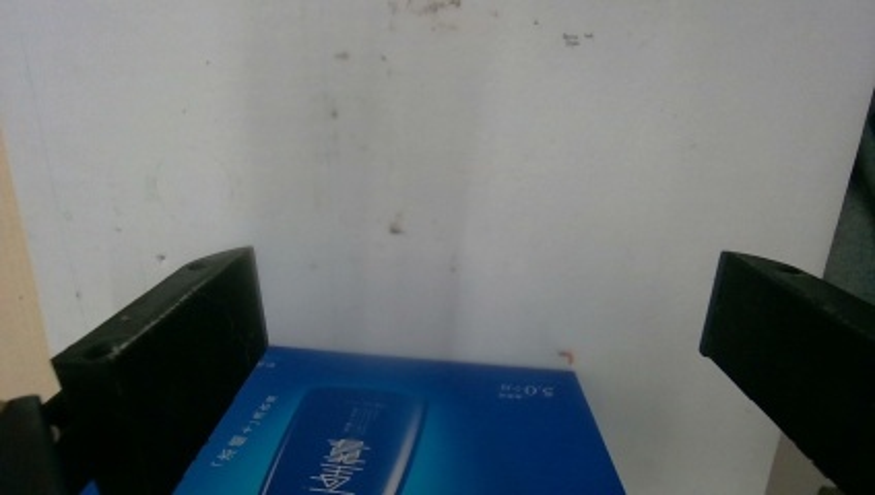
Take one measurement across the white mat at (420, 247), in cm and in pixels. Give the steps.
Real size ~ 49.7 cm
Edges: (29, 247), (828, 247)
Size in the image = 828 - 29 = 799 px
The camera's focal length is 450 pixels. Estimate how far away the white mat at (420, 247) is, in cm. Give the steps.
Depth = focal length * real size / size in the image = 450 * 49.7 / 799 = 28.0 cm
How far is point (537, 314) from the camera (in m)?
0.281
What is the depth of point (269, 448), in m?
0.201
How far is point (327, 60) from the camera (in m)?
0.251
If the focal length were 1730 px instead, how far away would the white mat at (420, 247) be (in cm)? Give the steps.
Depth = focal length * real size / size in the image = 1730 * 49.7 / 799 = 107.6 cm
